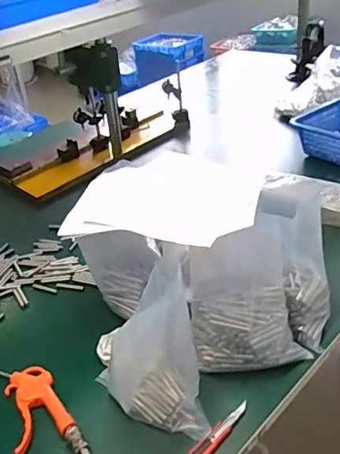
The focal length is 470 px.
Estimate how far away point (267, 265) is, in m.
0.604
